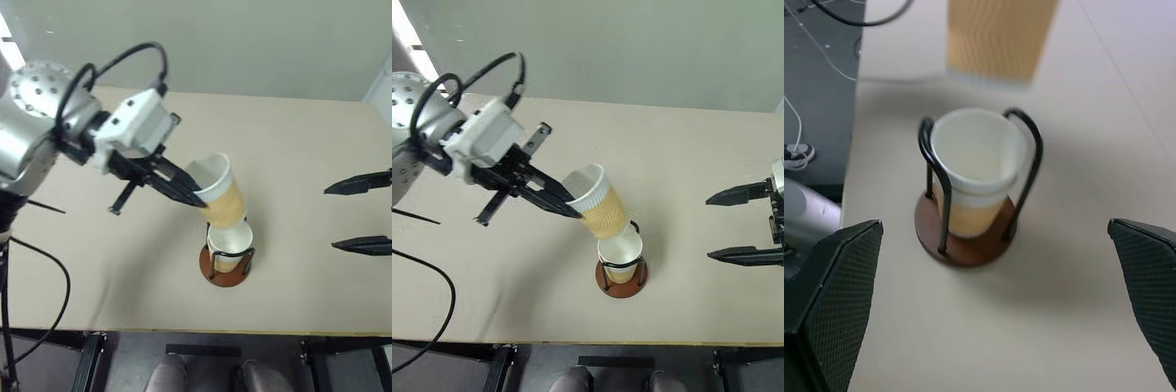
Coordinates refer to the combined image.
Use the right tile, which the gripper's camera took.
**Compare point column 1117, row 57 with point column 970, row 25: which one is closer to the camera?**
point column 970, row 25

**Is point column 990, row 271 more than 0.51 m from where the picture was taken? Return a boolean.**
false

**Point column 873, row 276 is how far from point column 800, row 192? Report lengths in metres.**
about 0.435 m

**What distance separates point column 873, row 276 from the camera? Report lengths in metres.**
about 0.092 m

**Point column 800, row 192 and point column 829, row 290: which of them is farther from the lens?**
point column 800, row 192

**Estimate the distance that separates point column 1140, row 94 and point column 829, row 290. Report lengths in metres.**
about 0.507 m

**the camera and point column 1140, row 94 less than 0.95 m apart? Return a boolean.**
true

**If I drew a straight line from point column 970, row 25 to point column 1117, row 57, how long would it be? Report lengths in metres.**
about 0.374 m

